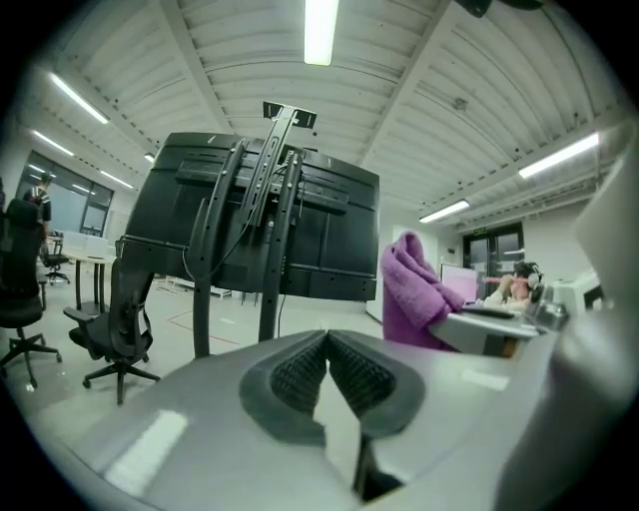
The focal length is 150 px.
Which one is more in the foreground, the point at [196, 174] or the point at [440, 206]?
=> The point at [196, 174]
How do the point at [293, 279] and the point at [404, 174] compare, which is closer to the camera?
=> The point at [293, 279]
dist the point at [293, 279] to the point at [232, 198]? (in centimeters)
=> Roughly 37.2 cm
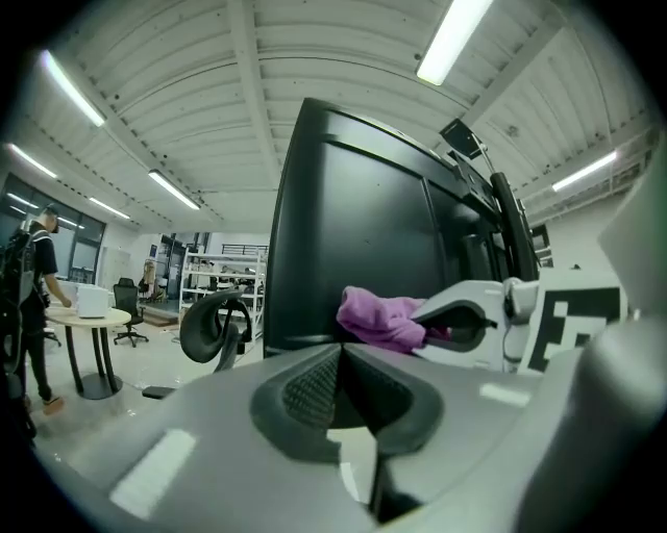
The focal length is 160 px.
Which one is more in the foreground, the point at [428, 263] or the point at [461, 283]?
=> The point at [461, 283]
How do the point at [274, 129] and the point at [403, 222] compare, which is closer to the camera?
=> The point at [403, 222]
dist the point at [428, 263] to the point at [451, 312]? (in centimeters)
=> Roughly 13.6 cm
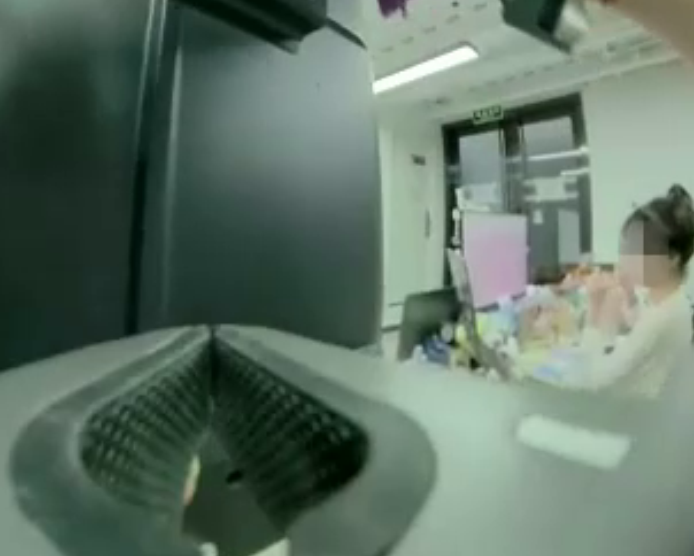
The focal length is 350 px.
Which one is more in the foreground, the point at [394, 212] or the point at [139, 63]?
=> The point at [139, 63]
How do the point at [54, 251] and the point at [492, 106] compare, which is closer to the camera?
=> The point at [54, 251]
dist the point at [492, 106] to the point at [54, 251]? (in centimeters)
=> Roughly 465.1 cm
